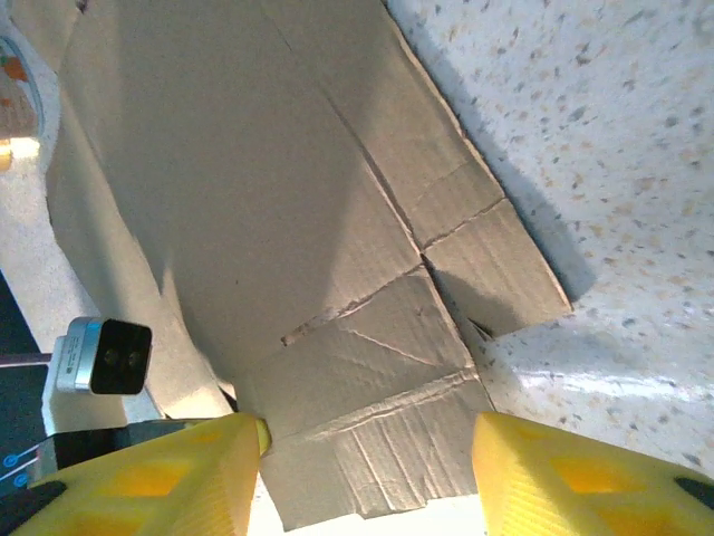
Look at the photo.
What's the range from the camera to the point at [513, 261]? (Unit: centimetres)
around 13.7 centimeters
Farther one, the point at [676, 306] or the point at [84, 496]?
the point at [676, 306]
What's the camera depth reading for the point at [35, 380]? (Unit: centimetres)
around 72.6 centimeters
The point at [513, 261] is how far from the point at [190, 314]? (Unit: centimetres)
around 22.7 centimeters
